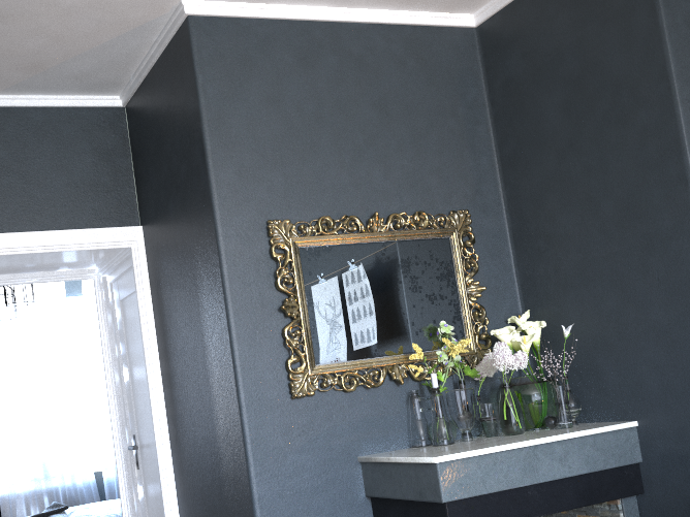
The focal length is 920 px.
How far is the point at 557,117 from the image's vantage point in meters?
4.20

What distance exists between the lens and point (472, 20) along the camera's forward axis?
4.66m

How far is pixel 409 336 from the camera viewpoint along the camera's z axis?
414 cm

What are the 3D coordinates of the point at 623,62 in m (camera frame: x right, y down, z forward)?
(1.12, -0.79, 3.84)

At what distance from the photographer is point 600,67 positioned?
3.95 metres

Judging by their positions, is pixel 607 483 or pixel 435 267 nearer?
pixel 607 483

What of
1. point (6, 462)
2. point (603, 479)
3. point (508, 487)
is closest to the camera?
point (508, 487)

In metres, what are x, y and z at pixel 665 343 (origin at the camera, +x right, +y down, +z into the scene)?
(1.27, 0.34, 3.71)

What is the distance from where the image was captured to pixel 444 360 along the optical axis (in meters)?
4.18

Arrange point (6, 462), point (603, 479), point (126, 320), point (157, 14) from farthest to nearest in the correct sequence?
point (6, 462)
point (126, 320)
point (157, 14)
point (603, 479)

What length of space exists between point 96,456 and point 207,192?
623 cm

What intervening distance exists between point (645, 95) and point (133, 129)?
8.34ft

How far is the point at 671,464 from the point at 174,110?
262 cm

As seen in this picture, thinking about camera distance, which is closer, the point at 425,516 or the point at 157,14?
the point at 425,516

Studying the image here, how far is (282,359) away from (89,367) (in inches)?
242

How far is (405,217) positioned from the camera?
14.0 feet

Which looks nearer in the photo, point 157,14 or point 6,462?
point 157,14

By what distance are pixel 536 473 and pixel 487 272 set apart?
1.13 metres

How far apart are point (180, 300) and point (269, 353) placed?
72 centimetres

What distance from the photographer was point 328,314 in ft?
13.0

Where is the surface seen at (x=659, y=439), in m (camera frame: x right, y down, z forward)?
(1.27, 0.73, 3.76)

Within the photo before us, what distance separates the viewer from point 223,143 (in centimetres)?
393

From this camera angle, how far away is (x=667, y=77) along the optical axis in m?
3.65
